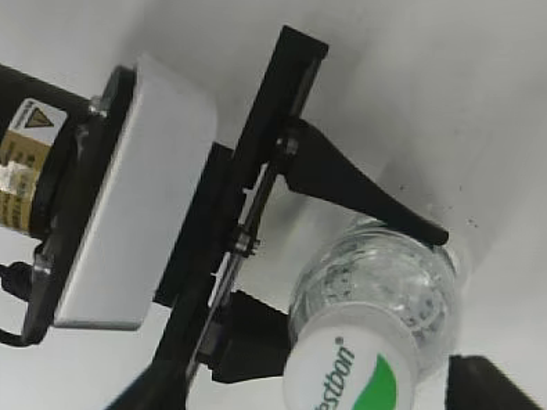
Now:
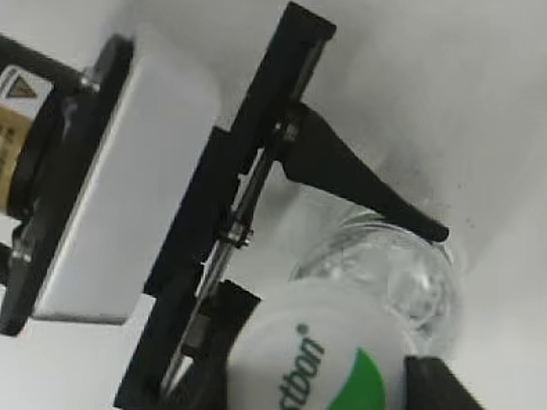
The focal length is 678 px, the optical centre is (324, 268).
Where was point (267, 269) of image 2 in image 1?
[277, 279]
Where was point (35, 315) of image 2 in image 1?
[55, 323]
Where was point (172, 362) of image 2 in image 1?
[188, 368]
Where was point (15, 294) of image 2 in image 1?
[37, 305]
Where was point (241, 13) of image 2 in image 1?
[242, 35]
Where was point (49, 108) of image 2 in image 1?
[64, 135]
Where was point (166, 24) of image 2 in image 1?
[172, 49]
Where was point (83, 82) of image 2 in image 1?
[92, 110]
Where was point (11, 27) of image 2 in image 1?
[27, 59]
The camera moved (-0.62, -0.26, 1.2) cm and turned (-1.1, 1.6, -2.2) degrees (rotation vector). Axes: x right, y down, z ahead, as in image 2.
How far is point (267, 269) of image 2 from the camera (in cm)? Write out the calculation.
In image 1: (277, 279)
Lens distortion: small
Without the rotation = (277, 279) rotated by (1.1, -1.6, 2.2) degrees = (258, 264)
Parallax in x = 258 - 267 = -9 px, too small to triangulate
Depth ≈ 32.7 cm
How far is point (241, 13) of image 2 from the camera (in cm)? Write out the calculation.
In image 1: (242, 35)
Lens distortion: small
Without the rotation = (242, 35) rotated by (1.1, -1.6, 2.2) degrees = (231, 16)
Parallax in x = 231 - 241 = -10 px
Pixels from centre = 231 - 324 = -93 px
Depth = (focal length × move right - pixels from centre × move ahead) / parallax = (678 × (-0.62) - (-93) × 1.2) / (-10) = (-420.36 - (-111.6)) / (-10) = -308.76 / (-10) = 30.9 cm
